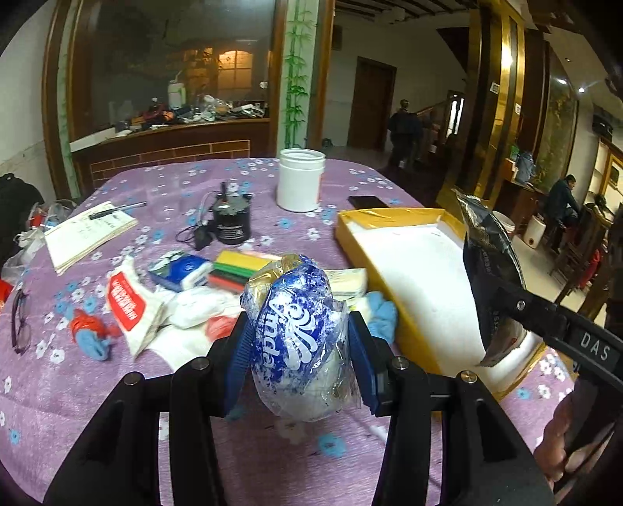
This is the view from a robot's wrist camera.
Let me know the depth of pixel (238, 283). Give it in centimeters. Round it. 23
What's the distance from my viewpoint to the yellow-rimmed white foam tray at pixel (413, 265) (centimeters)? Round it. 32
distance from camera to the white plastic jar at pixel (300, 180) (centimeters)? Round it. 41
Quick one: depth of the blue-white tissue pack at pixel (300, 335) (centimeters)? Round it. 10
